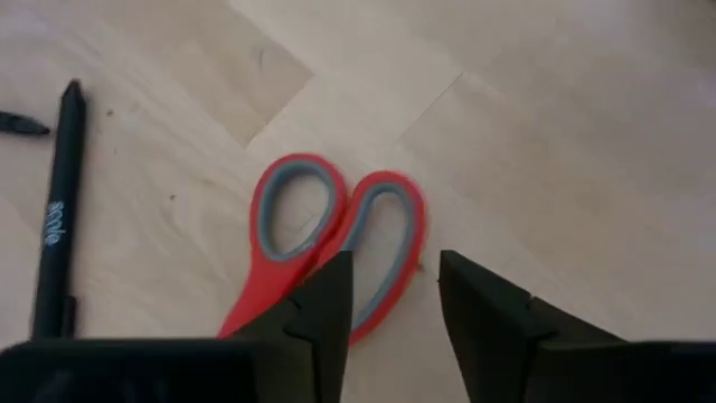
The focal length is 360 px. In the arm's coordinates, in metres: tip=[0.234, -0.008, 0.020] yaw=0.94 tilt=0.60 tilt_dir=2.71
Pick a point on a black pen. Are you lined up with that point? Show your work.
Black pen: pixel (56, 303)
Where the gripper would land if lowered straight down: (397, 269)
Error right in the image: about -0.140 m
Error up in the image: about -0.015 m
Image right, in the arm's axes = (cos(yaw), sin(yaw)) = (cos(0.94), sin(0.94)) = (0.590, 0.808)
Image up, in the arm's axes = (-sin(yaw), cos(yaw)) = (-0.808, 0.590)
Move = error right * image right + error up * image up = -0.140 * (0.590, 0.808) + (-0.015) * (-0.808, 0.590) = (-0.070, -0.122) m
Target = tip + move = (0.234, -0.008) + (-0.070, -0.122) = (0.164, -0.130) m
Distance to move = sqrt((-0.070)^2 + (-0.122)^2) = 0.141 m
Lined up (within 0.02 m)? 0.141 >= 0.02, so no
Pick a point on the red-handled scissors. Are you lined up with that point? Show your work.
Red-handled scissors: pixel (280, 272)
Where the gripper would land if lowered straight down: (397, 269)
Error right in the image: about -0.045 m
Error up in the image: about -0.002 m
Image right, in the arm's axes = (cos(yaw), sin(yaw)) = (cos(0.94), sin(0.94)) = (0.590, 0.808)
Image up, in the arm's axes = (-sin(yaw), cos(yaw)) = (-0.808, 0.590)
Move = error right * image right + error up * image up = -0.045 * (0.590, 0.808) + (-0.002) * (-0.808, 0.590) = (-0.025, -0.038) m
Target = tip + move = (0.234, -0.008) + (-0.025, -0.038) = (0.209, -0.046) m
Distance to move = sqrt((-0.025)^2 + (-0.038)^2) = 0.045 m
Lined up (within 0.02 m)? 0.045 >= 0.02, so no
